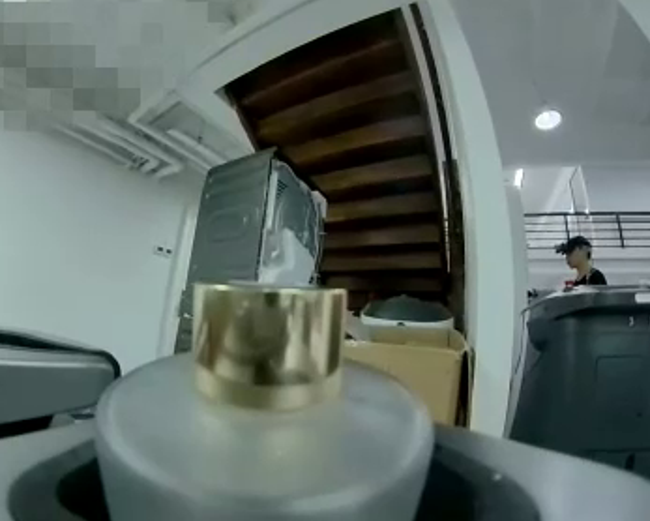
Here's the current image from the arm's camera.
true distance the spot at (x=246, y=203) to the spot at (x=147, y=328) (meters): 2.06
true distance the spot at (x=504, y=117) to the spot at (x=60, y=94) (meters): 4.36
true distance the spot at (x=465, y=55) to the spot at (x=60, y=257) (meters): 2.88
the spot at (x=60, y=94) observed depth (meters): 1.39
